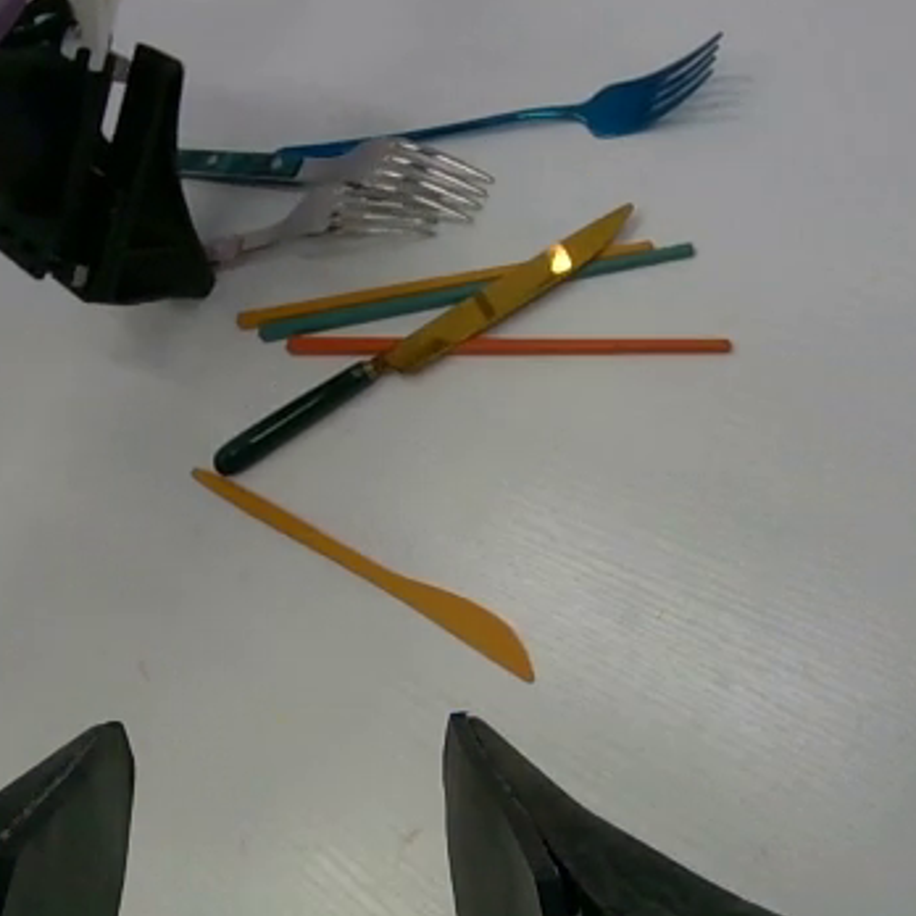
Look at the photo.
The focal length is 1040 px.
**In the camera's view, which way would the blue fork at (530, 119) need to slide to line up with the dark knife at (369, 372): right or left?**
Left

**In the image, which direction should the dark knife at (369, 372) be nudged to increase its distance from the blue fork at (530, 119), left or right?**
Left

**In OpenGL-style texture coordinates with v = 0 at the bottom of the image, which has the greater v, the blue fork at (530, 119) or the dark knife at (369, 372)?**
The blue fork

